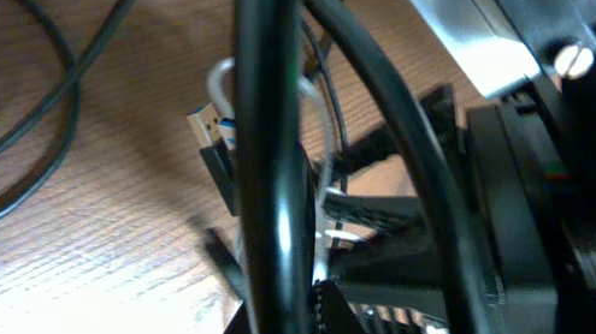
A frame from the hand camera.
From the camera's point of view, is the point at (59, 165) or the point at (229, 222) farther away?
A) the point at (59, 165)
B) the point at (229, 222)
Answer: B) the point at (229, 222)
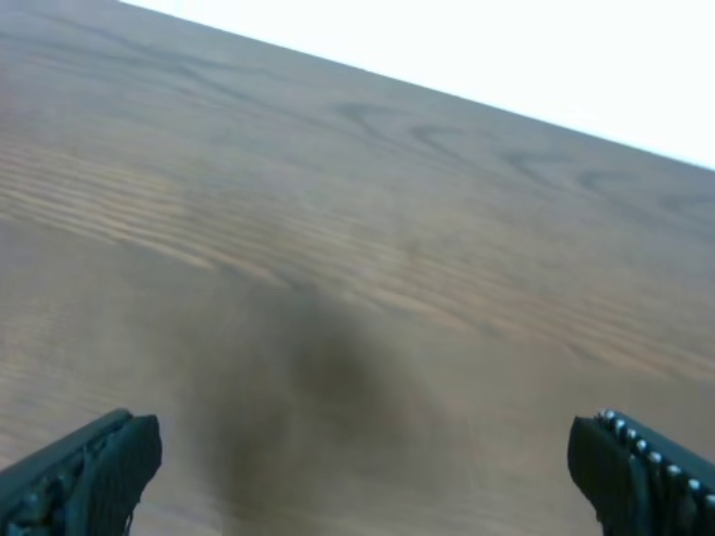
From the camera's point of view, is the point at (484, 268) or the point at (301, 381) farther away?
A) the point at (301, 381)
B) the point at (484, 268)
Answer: B) the point at (484, 268)
